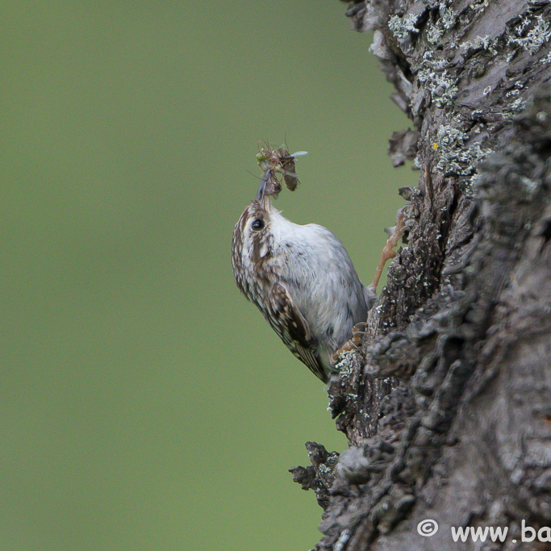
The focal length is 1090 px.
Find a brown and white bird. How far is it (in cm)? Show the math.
Location: (298, 282)
Edge pixels: (248, 205), (341, 347)
Apparent size = √((341 − 248)² + (347 − 205)²) = 170 px
True size ≈ 5.8 cm
Distance = focal length × true size ÷ apparent size = 1090 × 5.8 ÷ 170 = 37.2 cm
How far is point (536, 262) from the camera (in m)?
0.208
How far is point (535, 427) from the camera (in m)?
0.207
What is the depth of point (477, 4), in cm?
26.8
